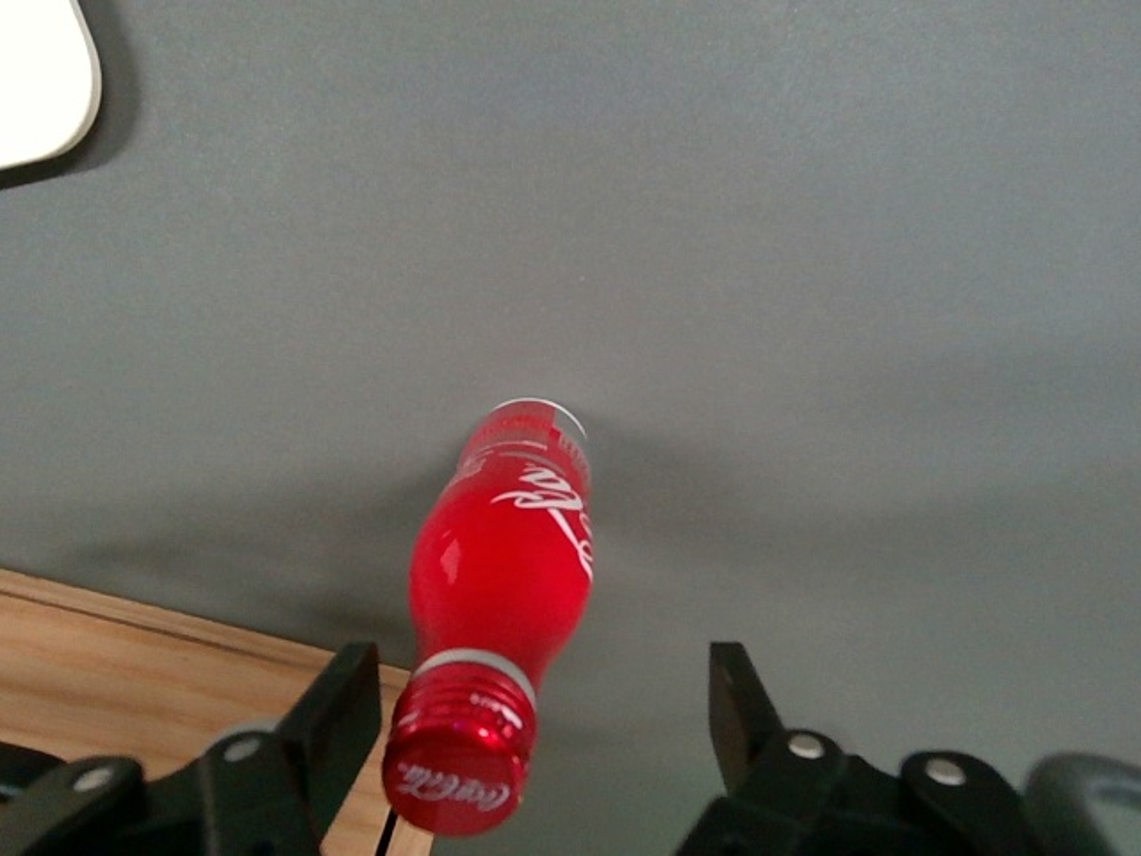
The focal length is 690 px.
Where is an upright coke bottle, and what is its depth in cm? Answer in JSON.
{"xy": [503, 573], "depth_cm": 15.9}
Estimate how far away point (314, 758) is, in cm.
11.1
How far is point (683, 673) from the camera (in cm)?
33.2
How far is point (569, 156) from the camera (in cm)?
26.5
